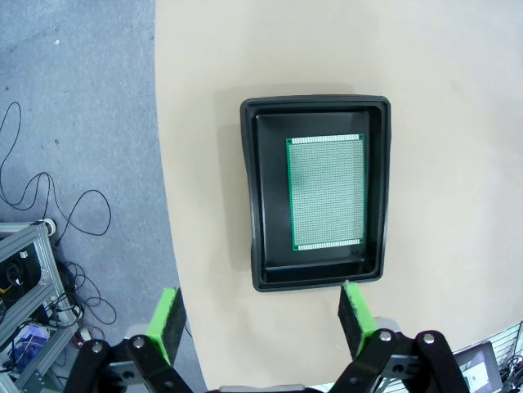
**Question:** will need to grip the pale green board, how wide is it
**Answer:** Approximately 3.2 inches

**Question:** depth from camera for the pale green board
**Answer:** Approximately 11.6 inches

